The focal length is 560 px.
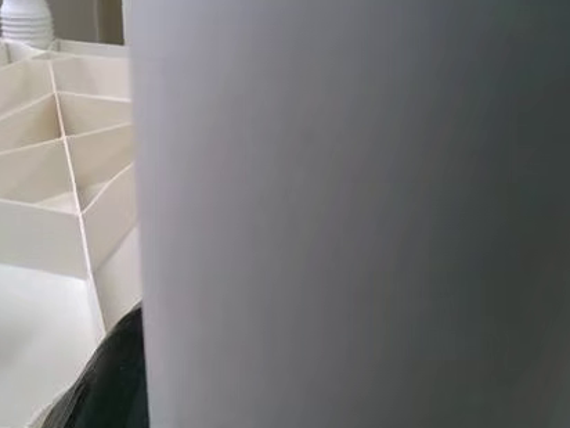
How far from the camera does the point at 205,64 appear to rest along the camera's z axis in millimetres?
51

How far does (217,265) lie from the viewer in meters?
0.055

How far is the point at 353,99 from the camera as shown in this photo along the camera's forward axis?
49 mm

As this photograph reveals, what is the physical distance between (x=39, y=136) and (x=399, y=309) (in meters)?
0.390

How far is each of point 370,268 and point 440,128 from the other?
0.014 metres

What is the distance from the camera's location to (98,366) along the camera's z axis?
0.230 ft

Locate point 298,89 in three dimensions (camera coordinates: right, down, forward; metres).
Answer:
(0.001, -0.011, 0.049)

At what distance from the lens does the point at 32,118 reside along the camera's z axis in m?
0.392

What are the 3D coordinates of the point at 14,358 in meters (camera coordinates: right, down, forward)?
(-0.105, 0.056, 0.209)

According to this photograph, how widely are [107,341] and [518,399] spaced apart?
52 millimetres

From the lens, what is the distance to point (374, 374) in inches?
2.21

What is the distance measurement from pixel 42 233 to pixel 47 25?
1.187 feet

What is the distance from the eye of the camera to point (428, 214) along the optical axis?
0.167 feet

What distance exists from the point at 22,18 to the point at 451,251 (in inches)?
22.88

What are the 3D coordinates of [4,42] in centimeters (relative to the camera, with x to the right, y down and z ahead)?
(-27.0, -16.5, 53.1)

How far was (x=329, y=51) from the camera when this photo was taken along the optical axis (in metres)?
0.048

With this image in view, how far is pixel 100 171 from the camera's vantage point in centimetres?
35.5

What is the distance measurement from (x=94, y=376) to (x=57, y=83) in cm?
47.7
